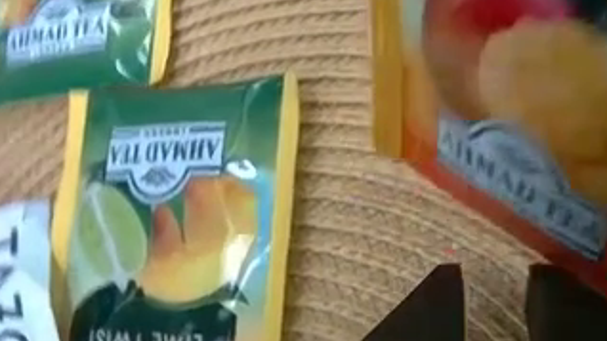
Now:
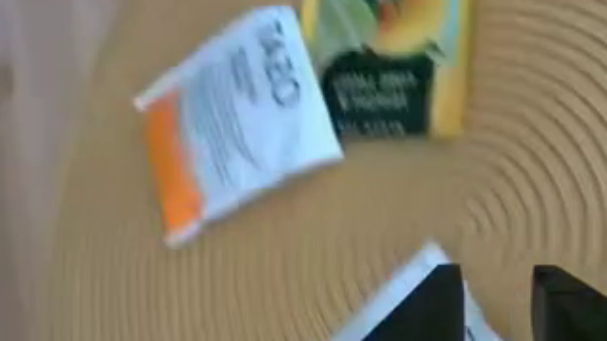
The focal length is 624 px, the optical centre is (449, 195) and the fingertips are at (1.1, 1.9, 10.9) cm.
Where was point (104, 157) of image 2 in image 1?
out of view
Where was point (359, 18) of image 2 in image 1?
[127, 237]
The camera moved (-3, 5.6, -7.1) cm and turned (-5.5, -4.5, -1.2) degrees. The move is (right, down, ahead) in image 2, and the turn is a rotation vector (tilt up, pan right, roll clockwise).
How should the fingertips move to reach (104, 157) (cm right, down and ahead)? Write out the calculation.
Match in image 1: out of view, so can't triangulate
Depth by eye ~ 25.5 cm
Right of the camera = (x - centre x) * depth / focal length = (104 - 449) * 25.5 / 624 = -14.1 cm
Down from the camera = (y - centre y) * depth / focal length = (157 - 195) * 25.5 / 624 = -1.6 cm
Offset = (right, down, depth) - fingertips = (-14.1, -1.6, 25.5) - (1.1, 1.9, 10.9) = (-15.2, -3.5, 14.6) cm
Between the fingers? no
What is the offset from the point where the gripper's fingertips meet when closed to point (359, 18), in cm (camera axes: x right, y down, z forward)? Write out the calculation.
Match in image 1: (127, 237)
Lens distortion: small
With the camera's turn undone = (127, 237) rotated by (5.5, 4.5, 1.2) degrees = (187, 171)
Parallax in x = 187 - 359 = -172 px
Pixels from centre = 187 - 449 = -262 px
Depth = (focal length * move right - pixels from centre * move ahead) / parallax = (624 * (-3) - (-262) * (-7.1)) / (-172) = (-1872 - 1860.2) / (-172) = -3732.2 / (-172) = 21.7 cm
Right of the camera = (x - centre x) * depth / focal length = (359 - 449) * 21.7 / 624 = -3.1 cm
Down from the camera = (y - centre y) * depth / focal length = (18 - 195) * 21.7 / 624 = -6.2 cm
Offset = (right, down, depth) - fingertips = (-3.1, -6.2, 21.7) - (1.1, 1.9, 10.9) = (-4.2, -8.1, 10.8) cm
Between the fingers? no
